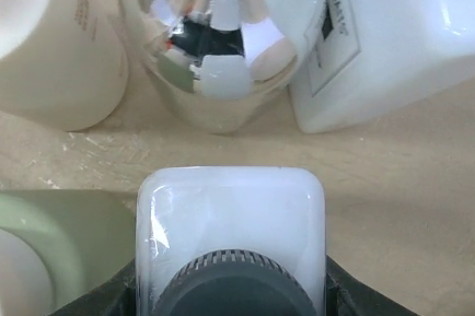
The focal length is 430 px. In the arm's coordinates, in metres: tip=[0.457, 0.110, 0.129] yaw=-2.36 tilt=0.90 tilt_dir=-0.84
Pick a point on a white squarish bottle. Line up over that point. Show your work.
White squarish bottle: at (230, 268)
Where the gripper would land: (232, 253)
Offset right in the picture ≈ -0.004 m
Offset up in the picture ≈ 0.004 m
Picture right, in the arm's axes = (cos(yaw), sin(yaw)) = (cos(-2.36), sin(-2.36)) = (-0.710, -0.704)
Picture up, in the arm's axes = (-sin(yaw), cos(yaw)) = (0.704, -0.710)
Move = offset right × picture right + offset up × picture up = -0.004 × (-0.710, -0.704) + 0.004 × (0.704, -0.710) = (0.006, 0.000) m
New position = tip + move = (0.457, 0.110) + (0.006, 0.000) = (0.463, 0.110) m
Distance to move = √(0.006² + 0.000²) = 0.006 m
Lined up before the move (within 0.02 m)? 0.006 < 0.02, so yes
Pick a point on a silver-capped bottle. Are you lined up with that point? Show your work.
Silver-capped bottle: at (223, 33)
Where the gripper would land: (232, 253)
Offset right in the picture ≈ -0.003 m
Offset up in the picture ≈ 0.069 m
Picture right, in the arm's axes = (cos(yaw), sin(yaw)) = (cos(-2.36), sin(-2.36)) = (-0.710, -0.704)
Picture up, in the arm's axes = (-sin(yaw), cos(yaw)) = (0.704, -0.710)
Move = offset right × picture right + offset up × picture up = -0.003 × (-0.710, -0.704) + 0.069 × (0.704, -0.710) = (0.051, -0.047) m
New position = tip + move = (0.457, 0.110) + (0.051, -0.047) = (0.508, 0.063) m
Distance to move = √(0.051² + (-0.047)²) = 0.069 m
Lined up (within 0.02 m)? 0.069 ≥ 0.02, so no
